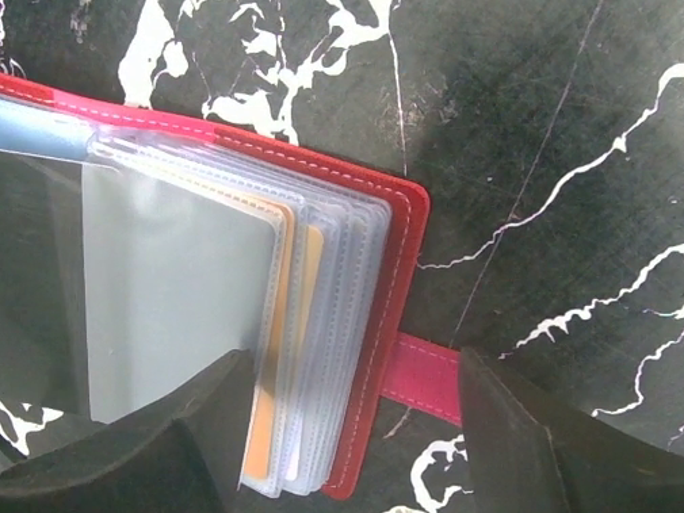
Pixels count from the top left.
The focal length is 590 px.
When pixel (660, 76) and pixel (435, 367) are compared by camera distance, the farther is pixel (435, 367).
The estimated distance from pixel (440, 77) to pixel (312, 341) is 6.8 centimeters.
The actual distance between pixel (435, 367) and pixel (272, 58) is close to 8.8 centimeters.
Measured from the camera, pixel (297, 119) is 14.5 centimeters away.
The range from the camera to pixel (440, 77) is 12.9 centimeters.
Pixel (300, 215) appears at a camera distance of 13.2 centimeters.
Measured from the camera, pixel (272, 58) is 14.2 centimeters away.
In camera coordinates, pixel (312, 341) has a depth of 14.4 centimeters.
